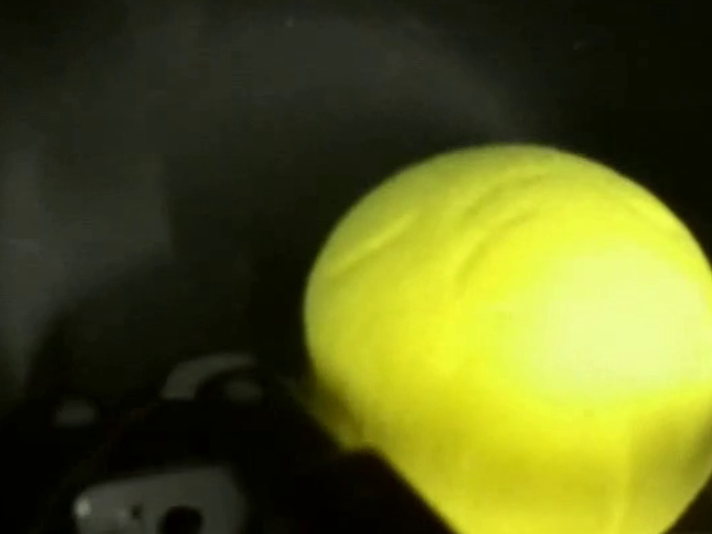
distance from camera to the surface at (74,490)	10.2 centimeters.
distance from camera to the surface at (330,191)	15.5 centimeters.
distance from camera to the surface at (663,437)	12.4 centimeters.
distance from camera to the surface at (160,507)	10.7 centimeters.
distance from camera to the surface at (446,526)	8.8 centimeters.
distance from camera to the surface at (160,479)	10.6 centimeters.
